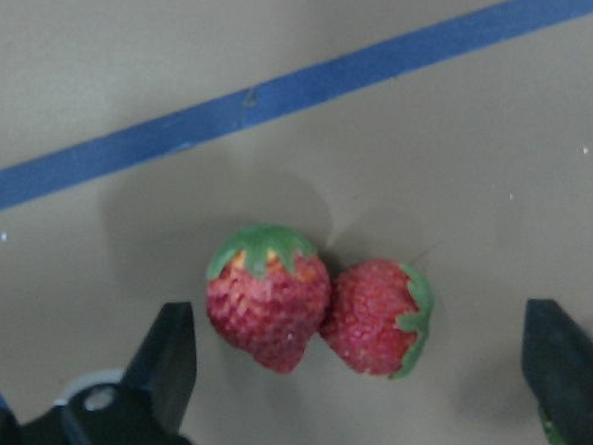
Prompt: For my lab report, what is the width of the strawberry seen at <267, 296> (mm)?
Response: 32 mm

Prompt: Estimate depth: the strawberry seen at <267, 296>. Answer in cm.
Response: 13.4 cm

